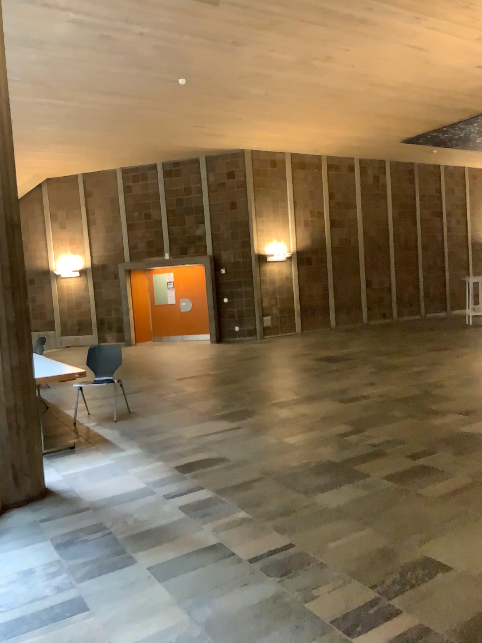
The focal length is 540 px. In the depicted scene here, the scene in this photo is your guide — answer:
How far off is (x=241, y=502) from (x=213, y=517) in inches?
10.4

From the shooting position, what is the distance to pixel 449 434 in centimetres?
468

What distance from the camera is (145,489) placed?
3852 millimetres

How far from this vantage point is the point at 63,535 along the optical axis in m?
3.22

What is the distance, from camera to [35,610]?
2.50m

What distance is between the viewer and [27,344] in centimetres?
385

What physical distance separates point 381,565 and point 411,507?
0.72m

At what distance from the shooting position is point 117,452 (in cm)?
476

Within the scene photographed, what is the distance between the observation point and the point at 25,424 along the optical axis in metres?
3.76

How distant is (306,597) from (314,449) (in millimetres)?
2072

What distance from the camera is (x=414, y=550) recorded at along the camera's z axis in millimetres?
2795

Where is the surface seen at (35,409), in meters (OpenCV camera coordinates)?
(-1.47, 0.64, 3.84)

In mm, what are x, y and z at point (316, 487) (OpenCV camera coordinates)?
(511, 1151, 3699)

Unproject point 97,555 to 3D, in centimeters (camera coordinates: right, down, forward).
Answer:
(-79, 129, 295)

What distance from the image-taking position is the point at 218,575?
268 centimetres
